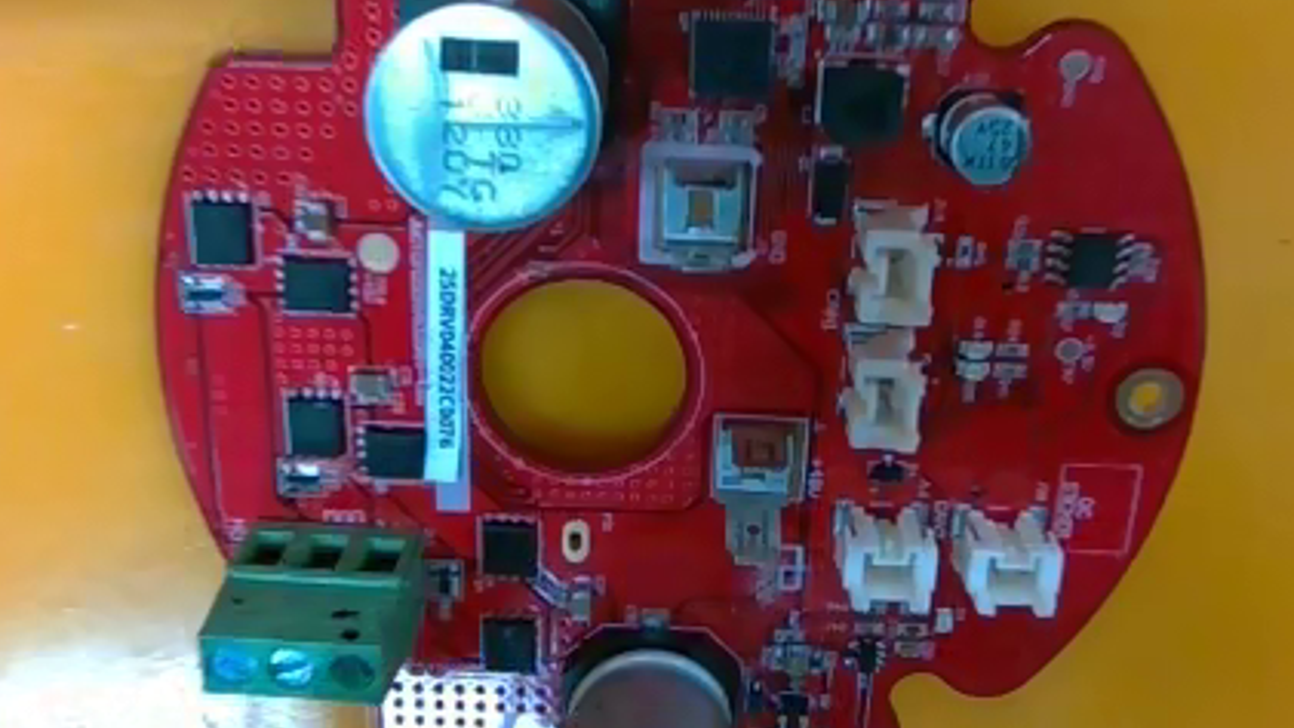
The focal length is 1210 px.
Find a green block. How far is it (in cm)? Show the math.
Pixel: (308, 606)
Endpoints: (212, 604), (418, 621)
Span in pixels = sqrt((418 - 212)**2 + (621 - 604)**2) = 207 px
Real span ~ 1.8 cm
Depth = focal length * real span / span in pixels = 1210 * 1.8 / 207 = 10.5 cm
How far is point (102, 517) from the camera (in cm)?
11.0
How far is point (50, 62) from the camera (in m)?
0.10
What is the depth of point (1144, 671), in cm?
13.6
